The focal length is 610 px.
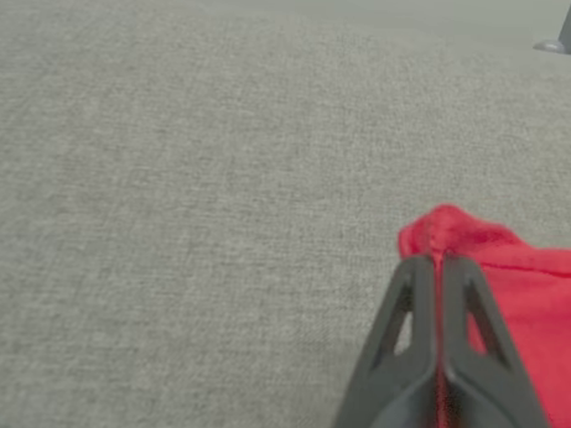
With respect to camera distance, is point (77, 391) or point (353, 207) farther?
point (353, 207)

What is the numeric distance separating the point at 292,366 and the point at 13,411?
58 millimetres

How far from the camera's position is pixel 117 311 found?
162mm

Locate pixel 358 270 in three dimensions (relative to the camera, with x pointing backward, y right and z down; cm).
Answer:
(-17.2, 2.1, 1.6)

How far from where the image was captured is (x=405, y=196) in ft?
0.648

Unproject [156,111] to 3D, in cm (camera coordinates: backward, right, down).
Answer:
(-23.1, -4.2, -3.6)

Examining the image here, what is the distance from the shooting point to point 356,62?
275 mm

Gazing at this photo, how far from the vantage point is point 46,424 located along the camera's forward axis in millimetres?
140

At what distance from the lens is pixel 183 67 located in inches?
10.16

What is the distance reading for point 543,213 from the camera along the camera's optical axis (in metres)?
0.191

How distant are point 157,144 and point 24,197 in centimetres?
4.2

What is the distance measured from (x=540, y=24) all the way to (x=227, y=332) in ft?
1.883

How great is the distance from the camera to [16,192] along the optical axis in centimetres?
19.5

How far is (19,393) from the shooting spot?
0.146 m

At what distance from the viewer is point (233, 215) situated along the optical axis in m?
0.188

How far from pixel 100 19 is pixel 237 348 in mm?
191

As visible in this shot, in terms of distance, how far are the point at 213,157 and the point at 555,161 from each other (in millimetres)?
124

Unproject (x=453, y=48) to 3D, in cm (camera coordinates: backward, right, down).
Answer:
(-29.9, 8.5, -8.5)

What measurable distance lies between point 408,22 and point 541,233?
0.492m
